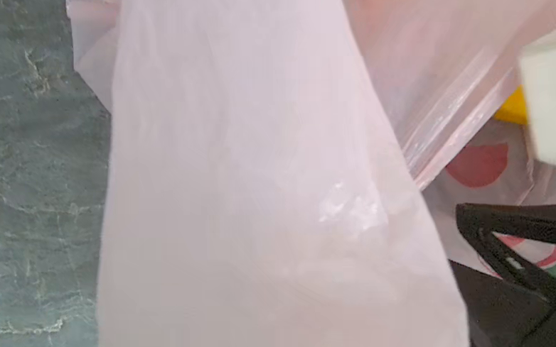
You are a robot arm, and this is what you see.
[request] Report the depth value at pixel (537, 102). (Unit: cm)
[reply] 9.7 centimetres
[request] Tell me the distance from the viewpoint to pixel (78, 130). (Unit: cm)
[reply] 28.7 centimetres
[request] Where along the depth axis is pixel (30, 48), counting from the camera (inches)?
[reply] 11.4 inches
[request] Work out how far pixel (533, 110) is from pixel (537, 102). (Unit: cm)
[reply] 0.2 centimetres
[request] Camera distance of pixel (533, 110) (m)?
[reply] 0.098 metres
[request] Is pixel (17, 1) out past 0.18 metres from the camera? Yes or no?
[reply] yes
